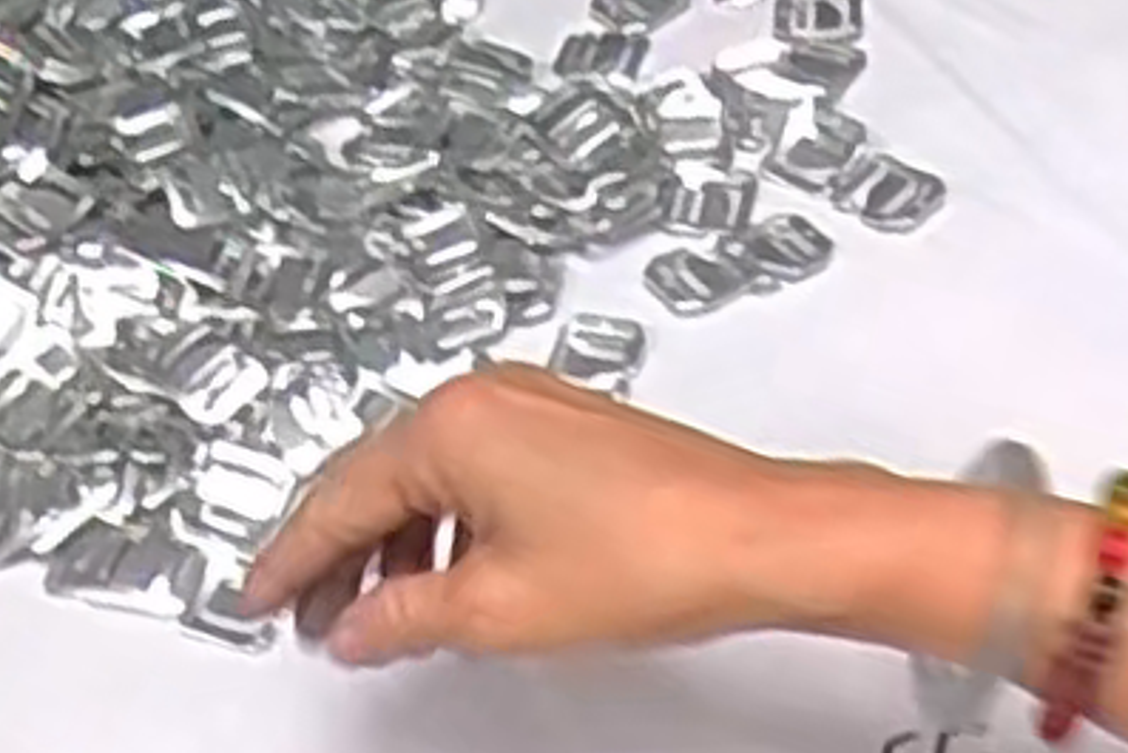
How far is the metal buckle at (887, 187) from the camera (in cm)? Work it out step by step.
Opposite edges: (841, 171), (934, 215)
Actual size ≈ 3.7 cm
Size in the image = √((934 − 841)² + (215 − 171)²) = 103 px
Focal length ≈ 1760 px
Depth = focal length × actual size ÷ size in the image = 1760 × 3.7 ÷ 103 = 63.2 cm
